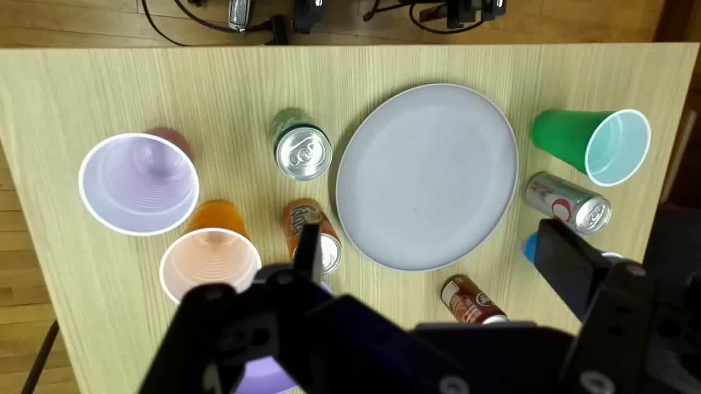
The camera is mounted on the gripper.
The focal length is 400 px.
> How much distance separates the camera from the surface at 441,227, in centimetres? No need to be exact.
approximately 58cm
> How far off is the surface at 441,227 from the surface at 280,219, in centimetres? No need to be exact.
approximately 23cm
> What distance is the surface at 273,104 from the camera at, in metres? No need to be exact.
approximately 0.46m
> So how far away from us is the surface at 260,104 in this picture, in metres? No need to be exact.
approximately 0.46m
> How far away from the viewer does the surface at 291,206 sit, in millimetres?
approximately 498mm
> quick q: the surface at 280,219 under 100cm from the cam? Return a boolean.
true
